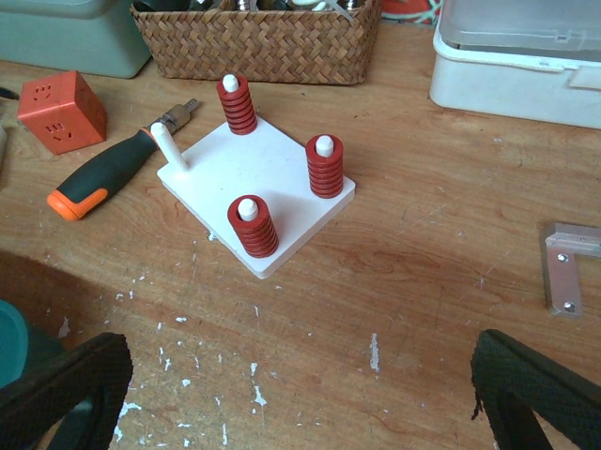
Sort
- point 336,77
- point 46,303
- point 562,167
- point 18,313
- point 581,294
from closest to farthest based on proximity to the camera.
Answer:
point 18,313, point 581,294, point 46,303, point 562,167, point 336,77

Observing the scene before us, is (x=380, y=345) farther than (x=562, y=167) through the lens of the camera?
No

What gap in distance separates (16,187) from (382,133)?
1.308 feet

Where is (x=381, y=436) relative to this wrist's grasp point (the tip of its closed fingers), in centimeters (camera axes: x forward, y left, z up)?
(14.6, -5.5, -10.9)

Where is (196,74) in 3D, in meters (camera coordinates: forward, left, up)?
(0.438, 0.122, 0.180)

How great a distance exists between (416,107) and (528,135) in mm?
113

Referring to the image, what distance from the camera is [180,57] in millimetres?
422

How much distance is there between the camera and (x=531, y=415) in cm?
8.0

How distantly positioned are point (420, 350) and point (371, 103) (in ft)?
0.869

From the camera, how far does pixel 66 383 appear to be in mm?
72

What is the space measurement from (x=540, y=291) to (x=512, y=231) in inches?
2.14

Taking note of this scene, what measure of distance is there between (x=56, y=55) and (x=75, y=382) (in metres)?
0.526

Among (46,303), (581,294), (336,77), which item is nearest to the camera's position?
(581,294)

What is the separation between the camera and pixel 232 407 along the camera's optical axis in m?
0.259

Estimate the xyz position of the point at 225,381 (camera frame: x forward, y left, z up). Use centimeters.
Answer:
(26.9, 5.3, -11.7)

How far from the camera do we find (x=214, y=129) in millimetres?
407

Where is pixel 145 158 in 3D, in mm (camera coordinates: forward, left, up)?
(384, 161, 68)

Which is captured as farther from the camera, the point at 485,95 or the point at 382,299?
the point at 485,95

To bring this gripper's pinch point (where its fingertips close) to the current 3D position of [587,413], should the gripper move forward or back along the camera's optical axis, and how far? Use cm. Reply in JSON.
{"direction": "back", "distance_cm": 3.8}

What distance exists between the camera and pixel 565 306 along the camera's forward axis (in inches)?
10.51

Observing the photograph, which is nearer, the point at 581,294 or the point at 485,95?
the point at 581,294

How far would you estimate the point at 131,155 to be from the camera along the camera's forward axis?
0.367 m

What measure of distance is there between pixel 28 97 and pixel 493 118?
0.483 meters

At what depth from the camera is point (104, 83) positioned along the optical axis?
1.545 ft

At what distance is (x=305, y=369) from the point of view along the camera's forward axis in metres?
0.268

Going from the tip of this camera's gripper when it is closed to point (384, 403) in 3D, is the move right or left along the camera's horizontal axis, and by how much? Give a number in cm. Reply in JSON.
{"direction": "right", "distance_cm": 5.9}

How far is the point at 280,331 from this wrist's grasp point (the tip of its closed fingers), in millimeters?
196
